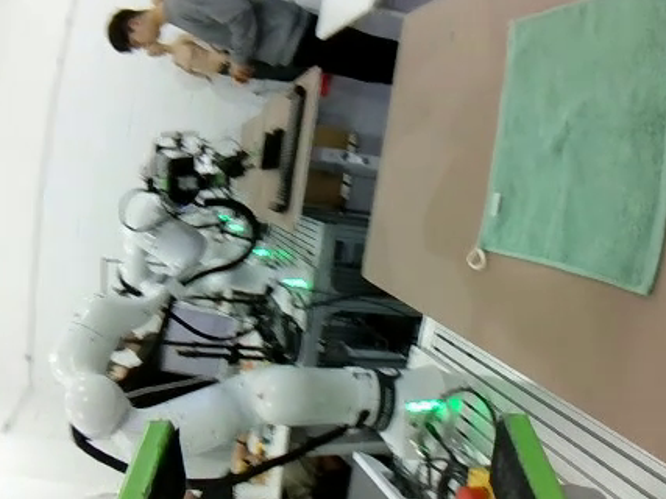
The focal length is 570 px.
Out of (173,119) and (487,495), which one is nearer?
(487,495)

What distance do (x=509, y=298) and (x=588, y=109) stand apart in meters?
0.27

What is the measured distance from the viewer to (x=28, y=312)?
4575mm

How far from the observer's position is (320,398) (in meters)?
0.99

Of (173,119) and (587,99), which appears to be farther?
(173,119)

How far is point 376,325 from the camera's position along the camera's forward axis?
8.459 feet

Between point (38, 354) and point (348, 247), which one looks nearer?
point (348, 247)

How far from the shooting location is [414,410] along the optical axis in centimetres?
104.1

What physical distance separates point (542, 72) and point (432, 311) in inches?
16.58

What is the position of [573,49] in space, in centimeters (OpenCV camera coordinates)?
(30.3, -25.4, 64.2)

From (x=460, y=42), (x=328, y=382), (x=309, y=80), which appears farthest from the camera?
(x=309, y=80)

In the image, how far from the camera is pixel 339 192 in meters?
3.69

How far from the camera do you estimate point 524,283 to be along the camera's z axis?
0.70m

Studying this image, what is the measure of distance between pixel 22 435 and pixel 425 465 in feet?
12.70

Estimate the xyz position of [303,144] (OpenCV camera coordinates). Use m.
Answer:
(-0.102, -0.368, 1.956)

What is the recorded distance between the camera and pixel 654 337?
0.48m

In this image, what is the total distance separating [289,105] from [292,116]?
76 mm

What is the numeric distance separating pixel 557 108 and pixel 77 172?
470.2 centimetres

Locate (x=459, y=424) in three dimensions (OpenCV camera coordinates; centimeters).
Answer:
(24.0, 33.0, 102.1)

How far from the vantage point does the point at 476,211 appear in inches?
32.89

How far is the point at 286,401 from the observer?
38.23 inches

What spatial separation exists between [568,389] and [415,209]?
0.51 meters

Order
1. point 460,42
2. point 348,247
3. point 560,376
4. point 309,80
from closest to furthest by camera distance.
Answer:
point 560,376, point 460,42, point 309,80, point 348,247
